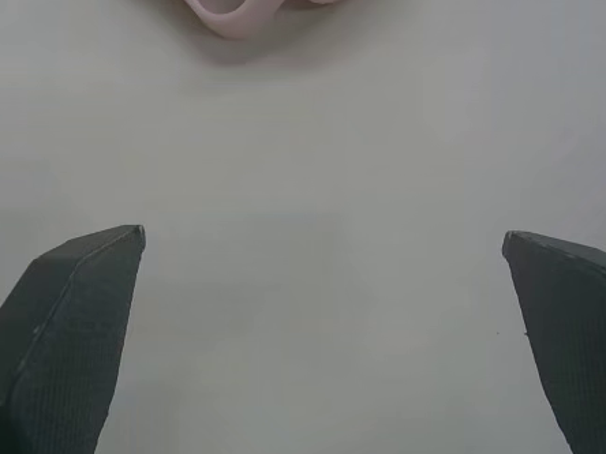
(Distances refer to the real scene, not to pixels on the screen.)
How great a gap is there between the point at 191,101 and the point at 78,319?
0.135m

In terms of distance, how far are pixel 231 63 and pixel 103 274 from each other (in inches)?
5.39

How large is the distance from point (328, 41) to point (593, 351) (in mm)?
161

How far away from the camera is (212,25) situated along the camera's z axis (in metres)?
0.196

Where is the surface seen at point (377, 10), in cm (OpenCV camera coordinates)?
(3.0, -8.7, 21.2)

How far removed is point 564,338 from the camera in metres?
0.081

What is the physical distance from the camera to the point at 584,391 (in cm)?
7.7

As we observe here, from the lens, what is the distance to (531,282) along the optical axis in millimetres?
90

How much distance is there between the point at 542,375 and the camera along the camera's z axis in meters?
0.089

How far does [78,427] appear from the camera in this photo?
0.231 feet

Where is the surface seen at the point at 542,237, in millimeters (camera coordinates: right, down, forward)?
(41, 2, 93)

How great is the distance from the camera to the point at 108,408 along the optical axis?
0.081 metres

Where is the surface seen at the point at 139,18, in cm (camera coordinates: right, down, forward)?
(-6.3, -8.1, 20.4)

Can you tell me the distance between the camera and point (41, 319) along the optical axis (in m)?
0.063

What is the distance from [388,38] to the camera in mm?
208

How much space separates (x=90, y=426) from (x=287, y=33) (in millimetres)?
169
